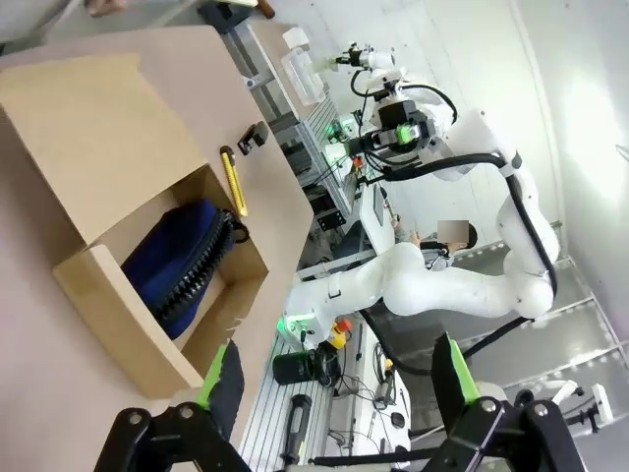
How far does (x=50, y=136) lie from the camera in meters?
0.248

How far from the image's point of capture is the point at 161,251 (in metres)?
0.369

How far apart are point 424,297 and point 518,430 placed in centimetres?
71.6

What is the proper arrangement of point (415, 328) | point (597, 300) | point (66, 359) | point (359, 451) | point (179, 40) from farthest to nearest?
point (415, 328)
point (597, 300)
point (359, 451)
point (179, 40)
point (66, 359)

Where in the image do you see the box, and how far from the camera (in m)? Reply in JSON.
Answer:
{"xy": [119, 329], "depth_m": 0.295}

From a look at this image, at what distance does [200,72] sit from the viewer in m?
0.653

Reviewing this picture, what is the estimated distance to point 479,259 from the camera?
11.936 ft

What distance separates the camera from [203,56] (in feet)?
2.242

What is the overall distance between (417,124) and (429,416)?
109.67 inches

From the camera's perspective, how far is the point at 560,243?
3223 mm

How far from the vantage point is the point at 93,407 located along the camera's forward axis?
280 mm

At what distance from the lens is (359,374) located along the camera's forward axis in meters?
1.097

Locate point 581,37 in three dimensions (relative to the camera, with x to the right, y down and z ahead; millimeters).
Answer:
(1706, -1305, 1534)

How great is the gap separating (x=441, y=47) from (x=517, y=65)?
0.712 metres

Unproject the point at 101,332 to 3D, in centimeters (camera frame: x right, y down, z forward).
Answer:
(-21.6, 9.2, 30.8)

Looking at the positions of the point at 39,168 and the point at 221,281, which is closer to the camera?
the point at 39,168

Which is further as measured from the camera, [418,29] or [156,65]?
[418,29]

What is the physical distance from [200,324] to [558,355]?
2903 mm
